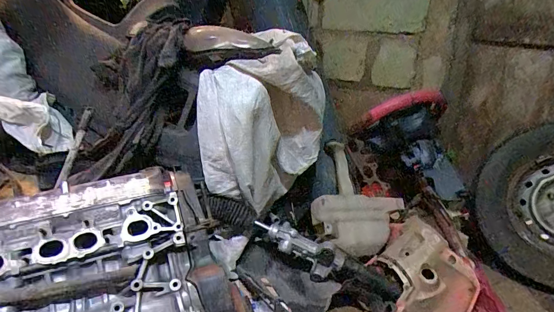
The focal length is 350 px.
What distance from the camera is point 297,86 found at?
0.920 metres

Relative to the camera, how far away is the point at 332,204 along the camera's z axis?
1.103 metres

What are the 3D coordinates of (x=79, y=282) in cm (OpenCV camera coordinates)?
(-37.9, 24.1, 68.0)

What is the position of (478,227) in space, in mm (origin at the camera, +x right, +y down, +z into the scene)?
(728, 256, 1279)

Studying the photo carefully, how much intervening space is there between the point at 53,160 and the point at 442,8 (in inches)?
53.70

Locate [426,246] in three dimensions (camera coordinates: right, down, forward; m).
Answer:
(0.426, 0.256, 1.009)

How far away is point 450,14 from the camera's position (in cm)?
123.9

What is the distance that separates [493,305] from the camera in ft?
3.116

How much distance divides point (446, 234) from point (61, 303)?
108.3cm

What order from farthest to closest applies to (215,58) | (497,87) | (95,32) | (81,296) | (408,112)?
(497,87), (408,112), (95,32), (215,58), (81,296)

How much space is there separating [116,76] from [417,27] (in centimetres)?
104.3

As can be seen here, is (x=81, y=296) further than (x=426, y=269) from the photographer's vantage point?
No

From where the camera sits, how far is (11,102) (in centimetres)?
110.0

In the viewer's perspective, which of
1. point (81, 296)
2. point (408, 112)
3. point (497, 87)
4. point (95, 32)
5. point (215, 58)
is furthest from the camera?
point (497, 87)

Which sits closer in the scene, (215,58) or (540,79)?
(215,58)

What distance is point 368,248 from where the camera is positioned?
1.083 metres

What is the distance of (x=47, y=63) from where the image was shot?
1.126 meters

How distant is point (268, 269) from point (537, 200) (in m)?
0.949

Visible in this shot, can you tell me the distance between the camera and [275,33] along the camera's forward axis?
936 millimetres

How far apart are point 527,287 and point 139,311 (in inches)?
48.04

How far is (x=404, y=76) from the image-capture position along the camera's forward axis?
1.392 m

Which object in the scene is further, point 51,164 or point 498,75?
point 498,75

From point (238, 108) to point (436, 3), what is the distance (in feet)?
2.659
